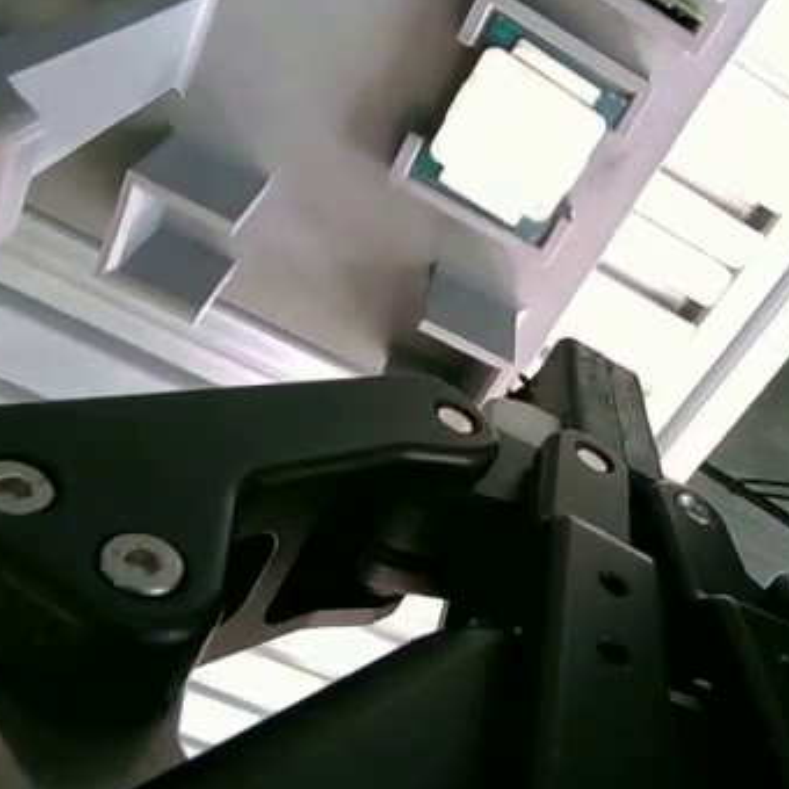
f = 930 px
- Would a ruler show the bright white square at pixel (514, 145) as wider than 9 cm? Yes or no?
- No
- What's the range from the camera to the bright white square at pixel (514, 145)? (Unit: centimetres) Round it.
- About 28 cm
